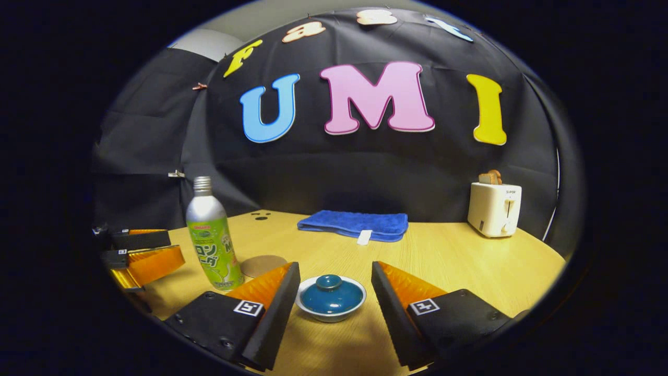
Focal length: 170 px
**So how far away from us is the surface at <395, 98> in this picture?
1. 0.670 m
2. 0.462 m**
2. 0.462 m

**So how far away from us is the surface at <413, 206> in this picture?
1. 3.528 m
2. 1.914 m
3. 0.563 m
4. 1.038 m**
3. 0.563 m

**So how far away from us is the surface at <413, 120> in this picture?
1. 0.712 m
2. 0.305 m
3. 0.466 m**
3. 0.466 m

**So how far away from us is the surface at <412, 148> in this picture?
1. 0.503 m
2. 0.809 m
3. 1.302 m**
1. 0.503 m

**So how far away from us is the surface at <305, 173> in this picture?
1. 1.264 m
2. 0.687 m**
2. 0.687 m

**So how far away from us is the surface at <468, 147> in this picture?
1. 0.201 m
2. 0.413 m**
2. 0.413 m

